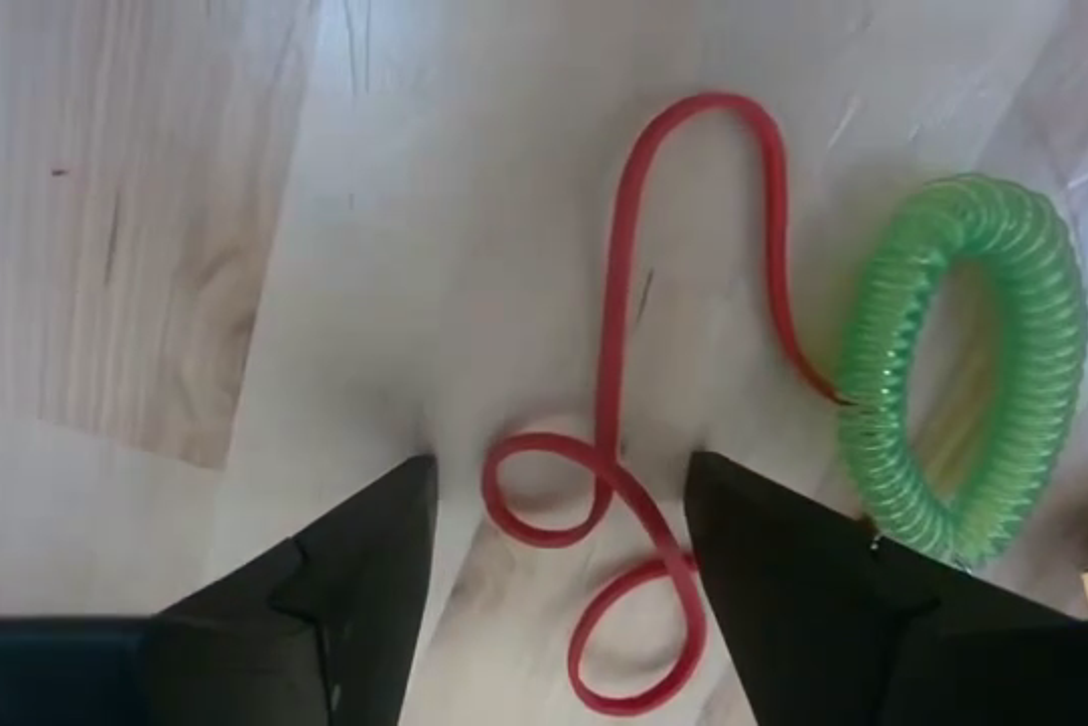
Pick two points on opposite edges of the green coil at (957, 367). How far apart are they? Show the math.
True span ~ 3.4 cm
Edge pixels: (844, 342), (1076, 393)
Span in the image = sqrt((1076 - 844)**2 + (393 - 342)**2) = 238 px
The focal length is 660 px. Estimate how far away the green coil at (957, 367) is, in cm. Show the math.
Depth = focal length * true span / span in the image = 660 * 3.4 / 238 = 9.4 cm
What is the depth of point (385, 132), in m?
0.086
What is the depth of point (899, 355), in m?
0.093
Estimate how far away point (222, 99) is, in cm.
8.5
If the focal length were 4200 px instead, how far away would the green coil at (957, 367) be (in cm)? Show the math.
Depth = focal length * true span / span in the image = 4200 * 3.4 / 238 = 60.0 cm
